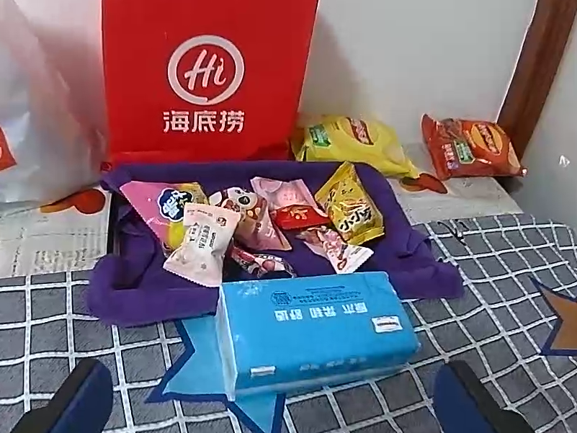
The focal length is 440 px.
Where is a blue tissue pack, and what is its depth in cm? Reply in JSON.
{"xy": [299, 333], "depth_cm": 33.6}
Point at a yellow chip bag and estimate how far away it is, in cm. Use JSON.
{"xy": [343, 197], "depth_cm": 45.5}
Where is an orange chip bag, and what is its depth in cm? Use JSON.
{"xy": [462, 148], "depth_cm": 66.2}
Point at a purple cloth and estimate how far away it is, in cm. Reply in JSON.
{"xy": [130, 288], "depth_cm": 39.7}
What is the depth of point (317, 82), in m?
0.628
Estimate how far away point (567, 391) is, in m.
0.375
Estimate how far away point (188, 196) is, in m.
0.423
